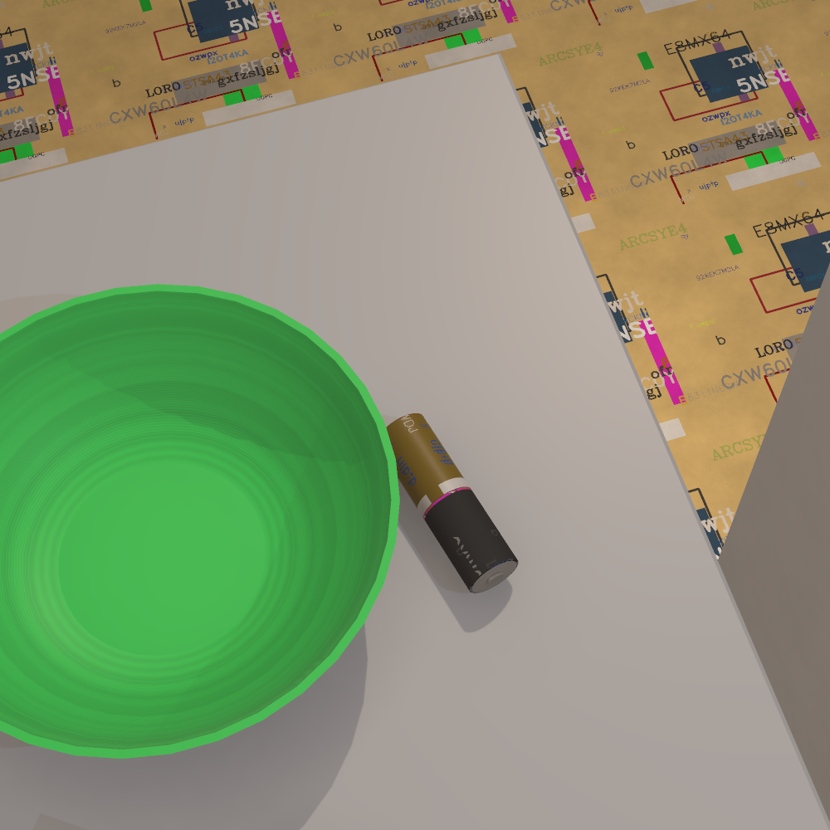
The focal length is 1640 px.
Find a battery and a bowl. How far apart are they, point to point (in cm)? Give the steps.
Battery: pixel (449, 505), depth ~ 60.0 cm
Bowl: pixel (179, 518), depth ~ 61.9 cm
Offset across the image ~ 10.2 cm
Depth offset = 61.9 - 60.0 = 1.9 cm
Distance = sqrt(offset across the image**2 + depth offset**2) = sqrt(10.2**2 + 1.9**2) = 10.4 cm
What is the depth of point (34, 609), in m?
0.600
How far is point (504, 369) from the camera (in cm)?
65.0
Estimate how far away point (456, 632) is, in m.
0.600
